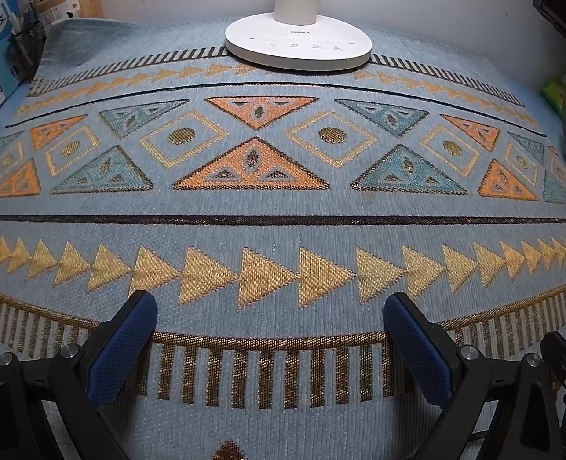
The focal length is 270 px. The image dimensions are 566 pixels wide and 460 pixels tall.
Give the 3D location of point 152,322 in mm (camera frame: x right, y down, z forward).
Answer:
(-54, 39, 99)

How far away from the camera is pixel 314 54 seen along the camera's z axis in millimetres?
193

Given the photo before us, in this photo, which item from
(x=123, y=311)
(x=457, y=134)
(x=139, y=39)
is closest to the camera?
(x=123, y=311)

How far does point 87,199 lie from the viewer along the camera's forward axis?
0.131 m

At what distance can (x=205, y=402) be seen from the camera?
0.290ft

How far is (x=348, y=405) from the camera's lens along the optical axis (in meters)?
0.091

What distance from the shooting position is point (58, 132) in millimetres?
163

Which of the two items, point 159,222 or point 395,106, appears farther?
point 395,106

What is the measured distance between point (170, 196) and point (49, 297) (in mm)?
91

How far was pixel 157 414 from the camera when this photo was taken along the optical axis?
3.27 inches

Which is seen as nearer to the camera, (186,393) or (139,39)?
(186,393)

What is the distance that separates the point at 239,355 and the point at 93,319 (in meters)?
0.072

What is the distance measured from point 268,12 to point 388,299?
1.181ft

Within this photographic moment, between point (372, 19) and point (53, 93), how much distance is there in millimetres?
421

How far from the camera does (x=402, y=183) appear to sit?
0.485 ft

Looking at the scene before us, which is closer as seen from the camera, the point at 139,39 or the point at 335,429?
the point at 335,429

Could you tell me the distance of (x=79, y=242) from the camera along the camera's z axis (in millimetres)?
118

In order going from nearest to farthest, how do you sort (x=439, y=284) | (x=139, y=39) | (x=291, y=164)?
(x=439, y=284) < (x=291, y=164) < (x=139, y=39)

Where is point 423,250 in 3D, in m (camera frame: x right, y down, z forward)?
(0.073, 0.011, 0.127)

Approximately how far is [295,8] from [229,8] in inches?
4.35

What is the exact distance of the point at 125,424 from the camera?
0.255 ft

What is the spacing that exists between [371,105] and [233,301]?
171mm

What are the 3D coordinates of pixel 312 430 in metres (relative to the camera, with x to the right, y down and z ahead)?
(0.013, 0.079, 0.085)
